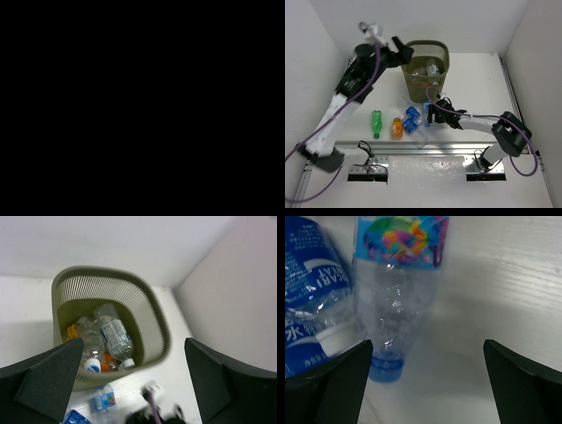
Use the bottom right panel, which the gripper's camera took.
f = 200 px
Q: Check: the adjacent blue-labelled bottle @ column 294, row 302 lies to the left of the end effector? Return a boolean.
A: True
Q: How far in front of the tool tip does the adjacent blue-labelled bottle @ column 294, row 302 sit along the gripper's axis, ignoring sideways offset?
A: 31 mm.
